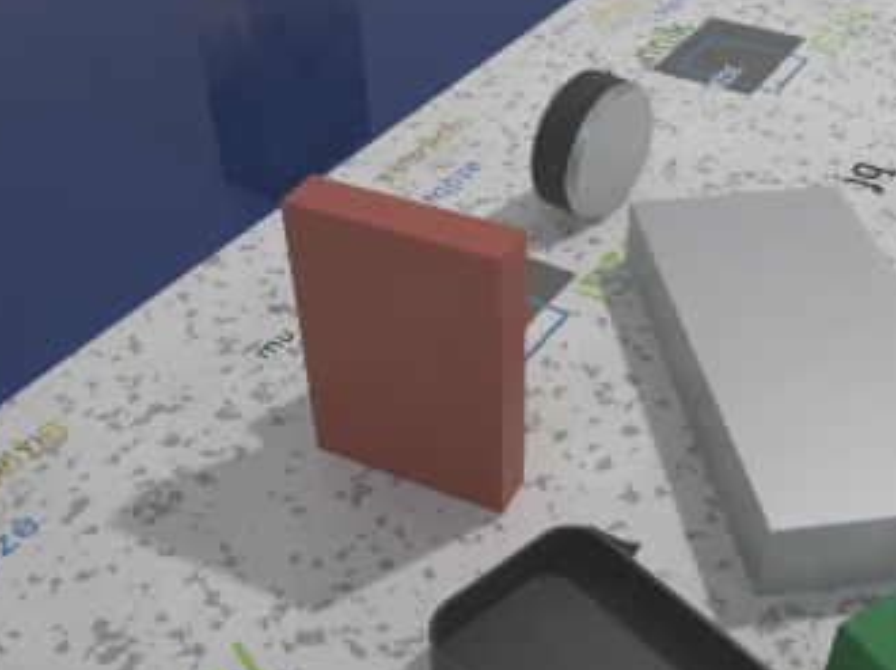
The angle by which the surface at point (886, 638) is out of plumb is 90°.
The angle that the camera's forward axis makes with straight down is 51°.
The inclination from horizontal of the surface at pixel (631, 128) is 90°.
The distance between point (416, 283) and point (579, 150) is 22.4 cm.
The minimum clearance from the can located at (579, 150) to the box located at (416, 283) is 18.7 cm.
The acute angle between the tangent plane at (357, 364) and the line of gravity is 0°.
